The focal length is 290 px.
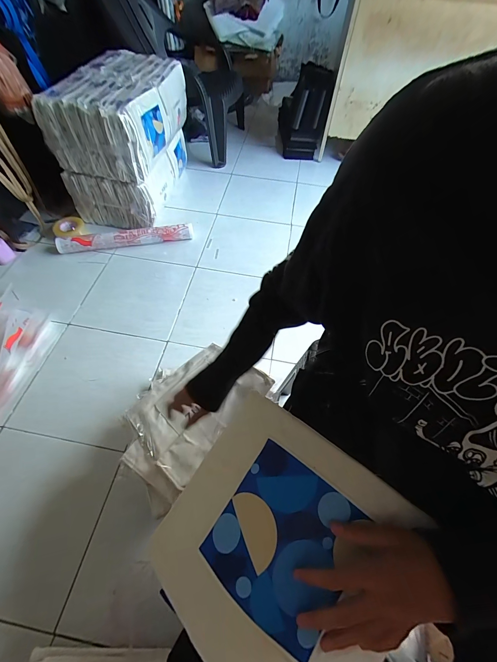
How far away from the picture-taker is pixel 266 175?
1718 mm

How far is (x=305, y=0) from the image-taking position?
182.4 cm

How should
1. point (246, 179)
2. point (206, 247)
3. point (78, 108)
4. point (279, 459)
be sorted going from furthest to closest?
point (246, 179)
point (206, 247)
point (78, 108)
point (279, 459)

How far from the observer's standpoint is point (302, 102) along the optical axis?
152.1cm

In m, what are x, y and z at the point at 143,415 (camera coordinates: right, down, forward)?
(-0.249, 0.202, 0.679)

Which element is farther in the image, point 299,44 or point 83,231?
point 299,44

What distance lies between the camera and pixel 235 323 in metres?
1.148

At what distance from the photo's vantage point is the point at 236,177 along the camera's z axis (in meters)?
1.682

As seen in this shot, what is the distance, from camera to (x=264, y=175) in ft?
5.638

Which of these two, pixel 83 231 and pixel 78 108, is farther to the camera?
pixel 83 231

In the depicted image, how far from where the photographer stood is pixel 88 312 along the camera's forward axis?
1145 mm

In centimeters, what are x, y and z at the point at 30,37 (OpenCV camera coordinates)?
(-94.4, -127.3, 123.6)

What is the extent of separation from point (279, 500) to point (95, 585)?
0.716 metres

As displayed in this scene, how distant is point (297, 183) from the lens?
166.0 cm

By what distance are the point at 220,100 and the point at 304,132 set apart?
0.516m

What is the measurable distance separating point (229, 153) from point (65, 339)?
58.84 inches

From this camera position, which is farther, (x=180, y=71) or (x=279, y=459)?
(x=180, y=71)

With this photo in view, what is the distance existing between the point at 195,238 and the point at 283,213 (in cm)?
49.0

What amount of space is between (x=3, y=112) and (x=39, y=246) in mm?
502

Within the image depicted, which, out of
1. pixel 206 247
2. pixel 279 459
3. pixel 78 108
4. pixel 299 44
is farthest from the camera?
pixel 299 44

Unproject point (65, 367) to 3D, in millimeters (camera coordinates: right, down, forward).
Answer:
(-654, 130, 1017)

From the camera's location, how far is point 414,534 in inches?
11.32

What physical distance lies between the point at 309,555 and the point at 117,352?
94.8 centimetres
